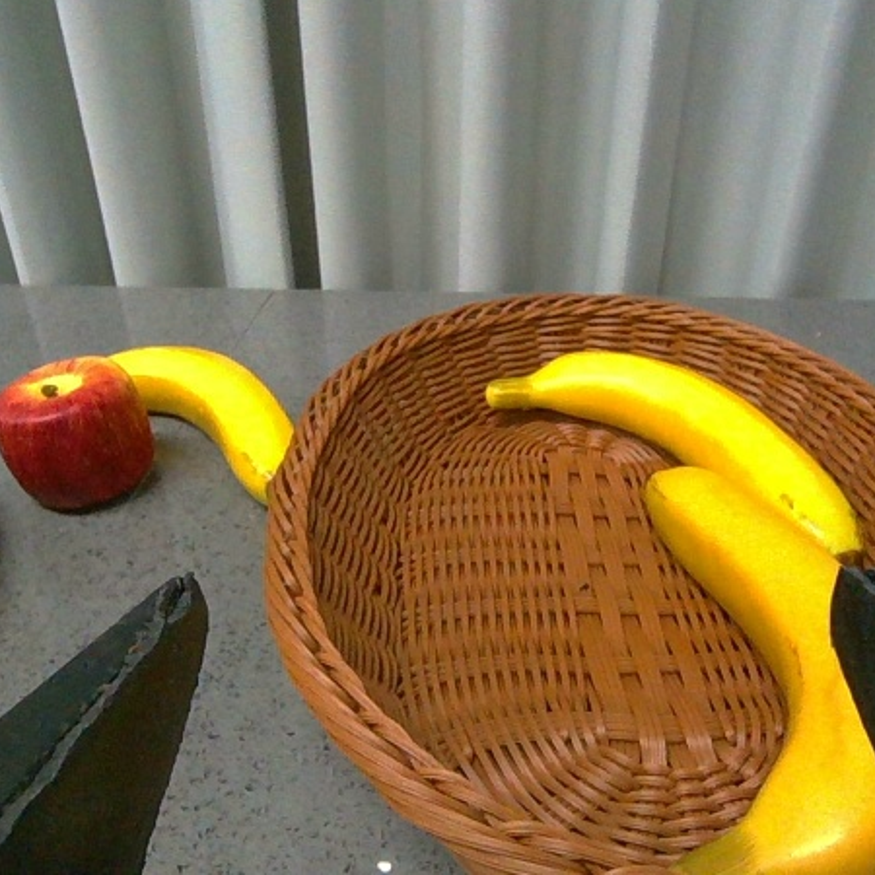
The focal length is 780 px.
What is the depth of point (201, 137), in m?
0.624
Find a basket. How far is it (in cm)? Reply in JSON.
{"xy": [490, 630], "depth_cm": 29.2}
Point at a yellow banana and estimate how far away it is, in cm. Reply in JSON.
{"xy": [658, 399], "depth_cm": 38.3}
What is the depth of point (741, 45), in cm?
55.4
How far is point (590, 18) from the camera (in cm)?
55.6
